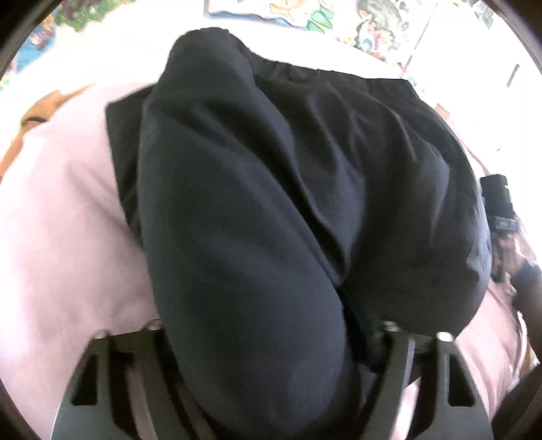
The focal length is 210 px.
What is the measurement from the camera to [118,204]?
0.10m

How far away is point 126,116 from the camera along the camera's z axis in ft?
0.40

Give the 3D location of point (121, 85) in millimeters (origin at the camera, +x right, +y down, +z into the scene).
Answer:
(-178, -170, 153)

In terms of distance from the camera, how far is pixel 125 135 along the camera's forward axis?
115mm

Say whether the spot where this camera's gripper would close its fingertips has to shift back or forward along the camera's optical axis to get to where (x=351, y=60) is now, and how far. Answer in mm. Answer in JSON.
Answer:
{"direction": "forward", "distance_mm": 240}

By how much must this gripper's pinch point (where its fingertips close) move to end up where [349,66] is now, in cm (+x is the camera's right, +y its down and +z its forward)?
(20.4, -45.5, 25.9)

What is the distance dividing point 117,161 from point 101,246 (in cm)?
6.3

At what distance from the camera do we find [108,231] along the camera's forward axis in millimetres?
85

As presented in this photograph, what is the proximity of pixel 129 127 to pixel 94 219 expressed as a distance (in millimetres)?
83

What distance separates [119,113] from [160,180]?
0.14m

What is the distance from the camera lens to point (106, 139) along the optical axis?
11.1 centimetres

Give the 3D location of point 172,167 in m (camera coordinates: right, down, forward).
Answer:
(-0.036, -0.022, 0.067)

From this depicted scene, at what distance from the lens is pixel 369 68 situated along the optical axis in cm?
39.6

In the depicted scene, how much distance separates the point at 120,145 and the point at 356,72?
1.886 feet

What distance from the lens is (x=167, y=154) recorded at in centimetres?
6.9

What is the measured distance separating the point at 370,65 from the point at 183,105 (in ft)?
1.94

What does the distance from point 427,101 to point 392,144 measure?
0.78 meters

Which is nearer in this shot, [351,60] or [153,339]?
[153,339]

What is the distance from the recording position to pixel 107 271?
0.262 feet

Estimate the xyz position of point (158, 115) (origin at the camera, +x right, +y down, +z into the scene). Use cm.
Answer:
(-5.2, -5.2, 7.5)

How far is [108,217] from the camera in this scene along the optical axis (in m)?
0.09

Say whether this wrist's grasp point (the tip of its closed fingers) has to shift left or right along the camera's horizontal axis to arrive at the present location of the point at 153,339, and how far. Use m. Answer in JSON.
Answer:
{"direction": "left", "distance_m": 0.043}
